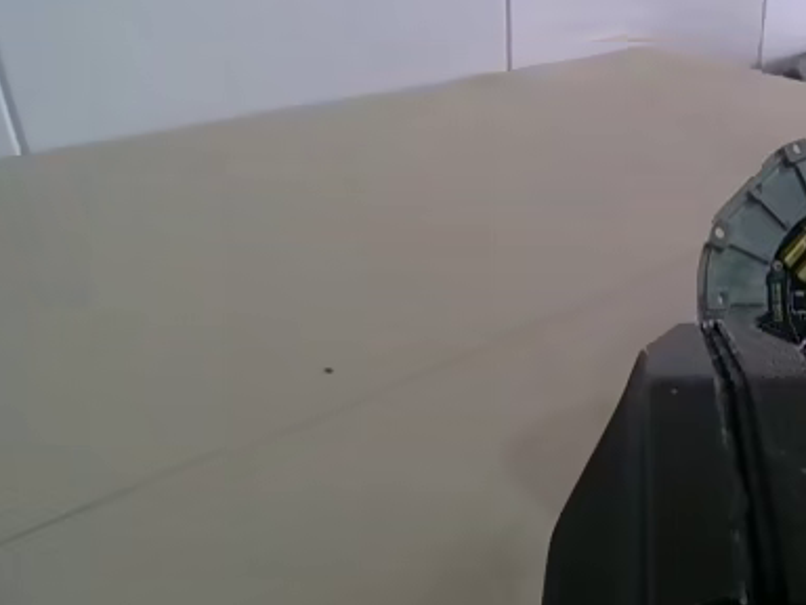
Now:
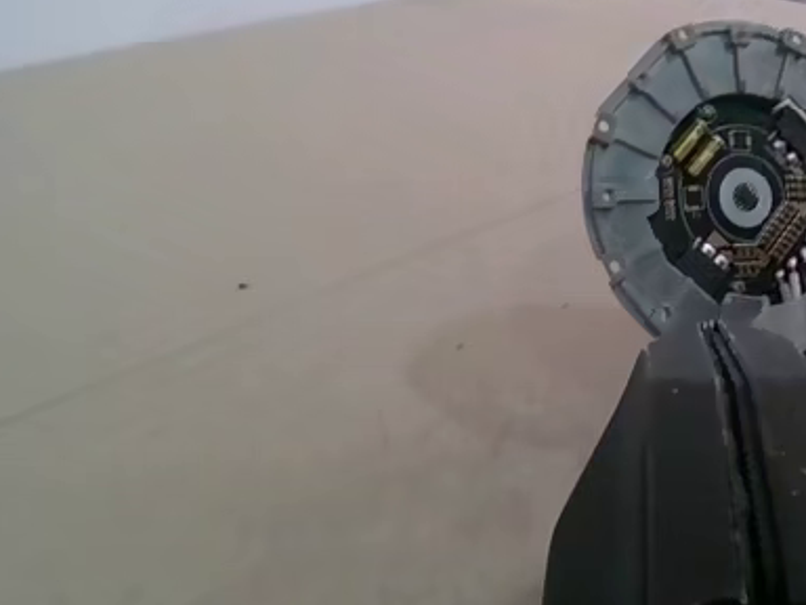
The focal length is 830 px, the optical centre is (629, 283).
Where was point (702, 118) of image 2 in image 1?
out of view
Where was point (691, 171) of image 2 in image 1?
[800, 276]
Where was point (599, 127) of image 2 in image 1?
[715, 233]
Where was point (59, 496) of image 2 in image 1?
[166, 585]
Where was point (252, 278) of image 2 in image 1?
[337, 361]
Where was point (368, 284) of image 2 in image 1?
[451, 371]
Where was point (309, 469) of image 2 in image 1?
[411, 564]
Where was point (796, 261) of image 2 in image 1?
out of view
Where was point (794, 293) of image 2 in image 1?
out of view
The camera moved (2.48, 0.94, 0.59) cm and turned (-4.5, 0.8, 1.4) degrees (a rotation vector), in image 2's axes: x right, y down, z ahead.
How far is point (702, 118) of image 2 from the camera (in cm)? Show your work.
Match in image 1: out of view, so can't triangulate
Depth by eye ≈ 20.4 cm
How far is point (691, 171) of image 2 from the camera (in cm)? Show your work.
Match in image 1: (800, 276)
Lens distortion: small
Corrected for the turn = (800, 276) rotated by (4.5, -0.8, -1.4) degrees = (788, 207)
Disparity in x = 788 − 691 = 97 px
Pixels from centre = 788 − 629 = 159 px
Depth = (focal length × move right − pixels from centre × move ahead) / disparity = (830 × 2.48 − 159 × 0.59) / 97 = (2058.4 − 93.81) / 97 = 1964.59 / 97 = 20.3 cm
